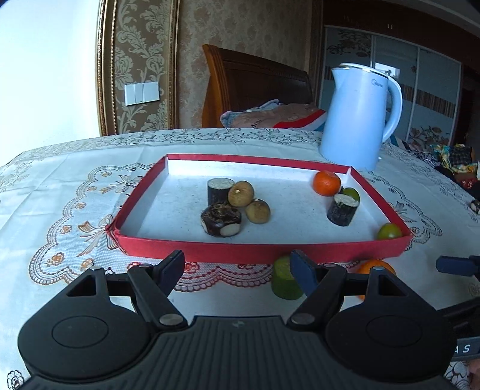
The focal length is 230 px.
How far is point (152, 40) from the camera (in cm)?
75.0
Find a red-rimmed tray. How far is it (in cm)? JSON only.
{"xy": [157, 221], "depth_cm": 25.2}
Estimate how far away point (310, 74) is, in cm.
253.2
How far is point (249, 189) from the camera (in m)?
0.249
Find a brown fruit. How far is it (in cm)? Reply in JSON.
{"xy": [240, 194], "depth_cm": 24.4}
